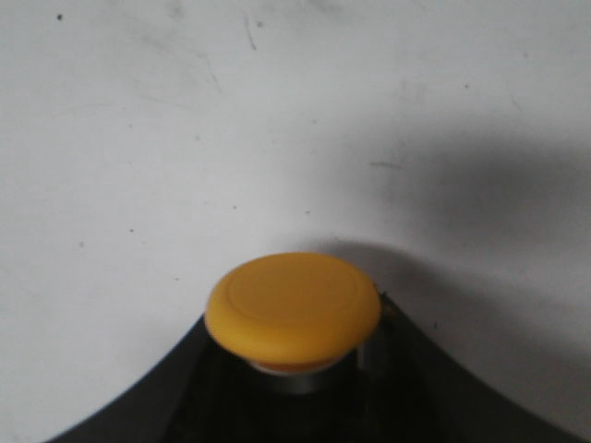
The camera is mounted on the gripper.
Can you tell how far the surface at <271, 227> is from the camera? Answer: 15.2 centimetres
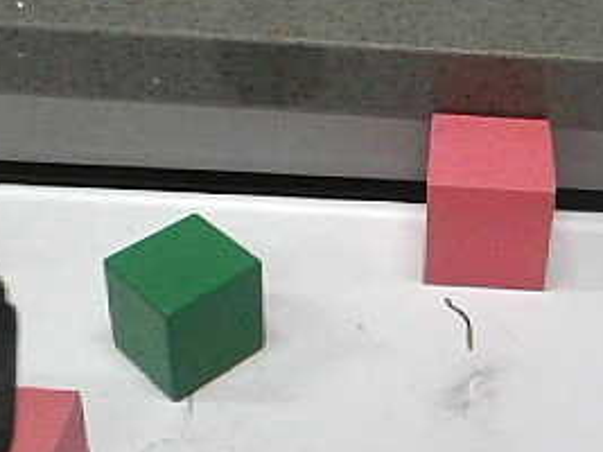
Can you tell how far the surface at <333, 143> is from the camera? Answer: 58.7 centimetres
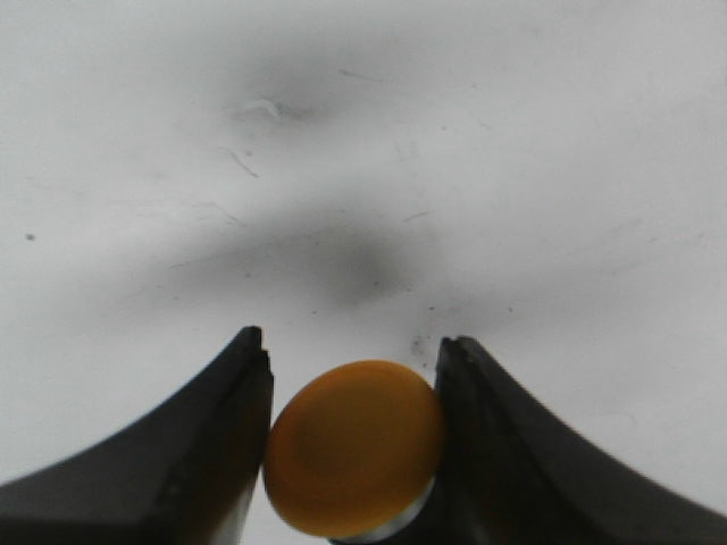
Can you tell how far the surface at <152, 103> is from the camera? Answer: 18.7 centimetres
